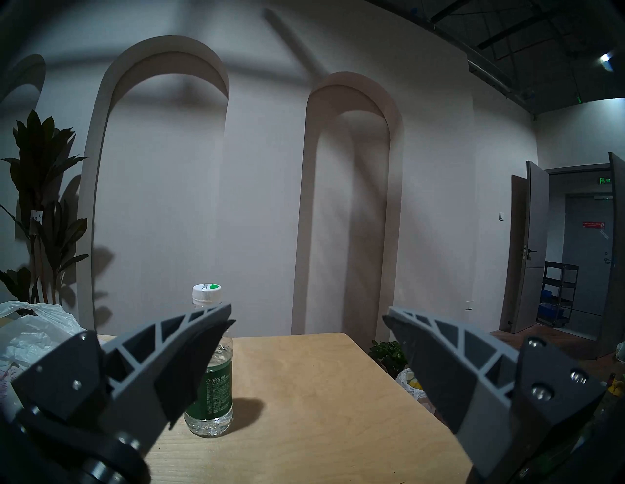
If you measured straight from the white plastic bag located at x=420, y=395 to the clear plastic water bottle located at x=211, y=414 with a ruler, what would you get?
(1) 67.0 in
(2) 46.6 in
(2)
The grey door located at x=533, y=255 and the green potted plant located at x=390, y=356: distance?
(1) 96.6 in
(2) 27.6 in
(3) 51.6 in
(1)
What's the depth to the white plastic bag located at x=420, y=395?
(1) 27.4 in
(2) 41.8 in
(2)
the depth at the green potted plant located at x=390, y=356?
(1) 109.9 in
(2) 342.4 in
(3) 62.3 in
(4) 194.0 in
(3)
